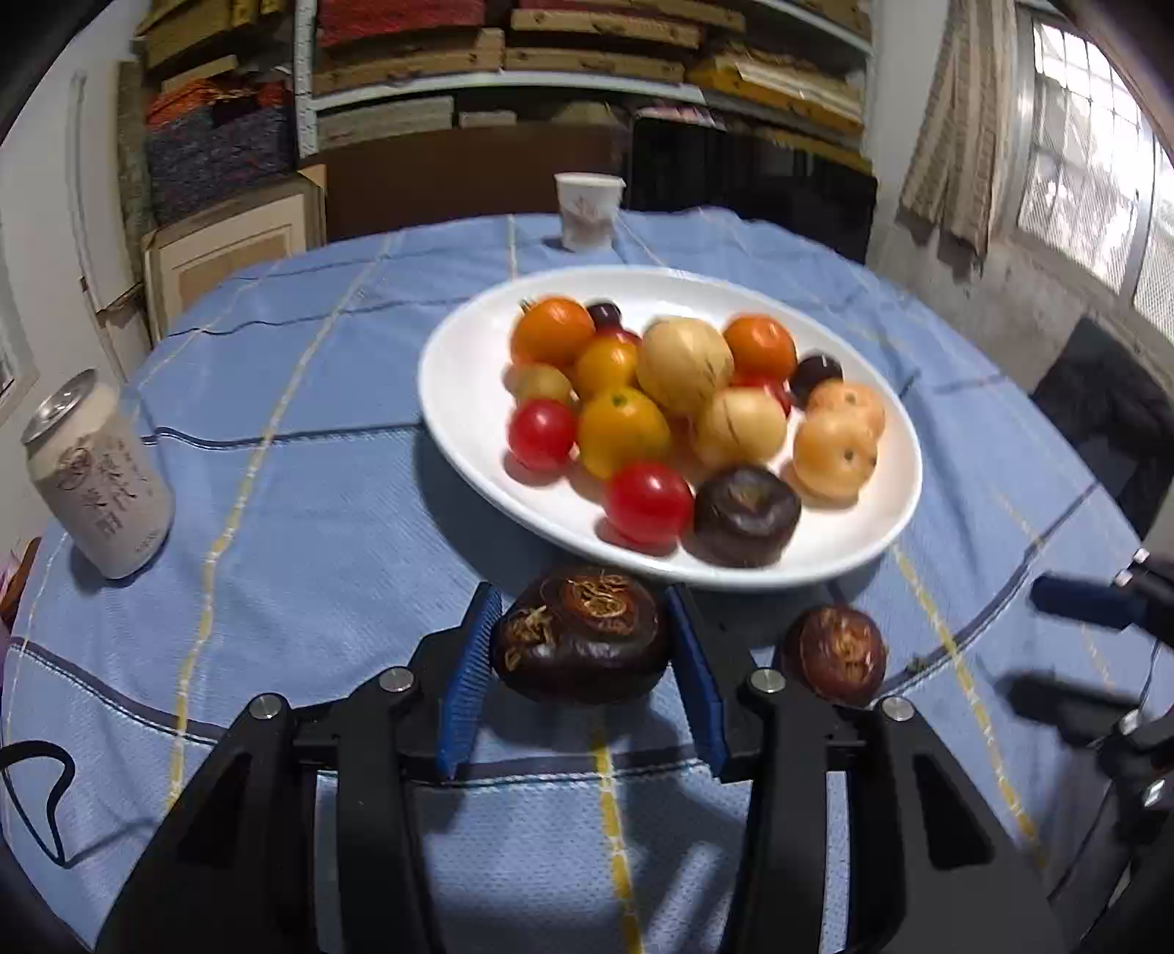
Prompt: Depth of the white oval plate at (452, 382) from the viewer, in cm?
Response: 19.9

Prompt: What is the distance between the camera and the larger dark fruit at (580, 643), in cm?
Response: 9.9

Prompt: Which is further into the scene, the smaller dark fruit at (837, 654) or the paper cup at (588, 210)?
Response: paper cup

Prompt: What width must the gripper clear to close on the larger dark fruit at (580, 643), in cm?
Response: 4.3

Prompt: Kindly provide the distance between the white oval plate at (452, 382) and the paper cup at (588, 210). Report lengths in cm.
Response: 31.6

